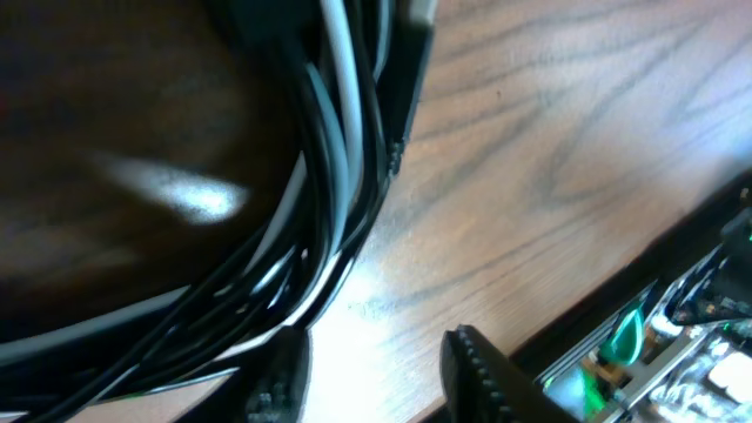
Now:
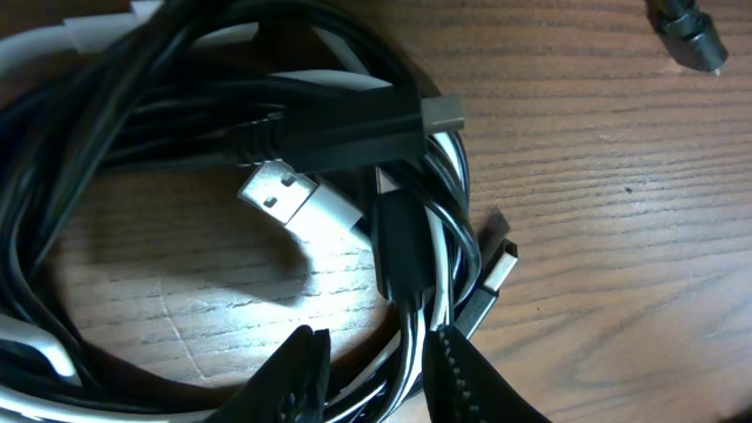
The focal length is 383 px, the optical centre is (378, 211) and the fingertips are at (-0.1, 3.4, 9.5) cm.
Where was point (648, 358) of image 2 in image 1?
[623, 155]
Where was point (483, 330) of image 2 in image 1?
[434, 137]
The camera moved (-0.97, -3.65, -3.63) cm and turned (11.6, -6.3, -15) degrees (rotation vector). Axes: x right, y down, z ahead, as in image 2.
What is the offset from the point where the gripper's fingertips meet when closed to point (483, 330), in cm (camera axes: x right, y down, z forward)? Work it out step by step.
Match in image 1: (434, 137)
Lens distortion: small
With the camera's turn undone = (434, 137) rotated by (-11.6, 6.3, 15) degrees = (484, 236)
Shift in y = 236 - 330 = -94 px
Pixels from centre = 236 - 211 = 25 px
Depth = (focal length * move down - pixels from centre * move ahead) / shift = (383 * (-3.65) - 25 * (-3.63)) / (-94) = (-1397.95 - (-90.75)) / (-94) = -1307.2 / (-94) = 13.9 cm
Right of the camera = (x - centre x) * depth / focal length = (483 - 378) * 13.9 / 383 = 3.8 cm
Down from the camera = (y - centre y) * depth / focal length = (330 - 211) * 13.9 / 383 = 4.3 cm
From the fingertips = (right, down, depth) - fingertips = (3.8, 4.3, 13.9) - (-0.1, 3.4, 9.5) = (3.9, 0.9, 4.4) cm
Between the fingers? no
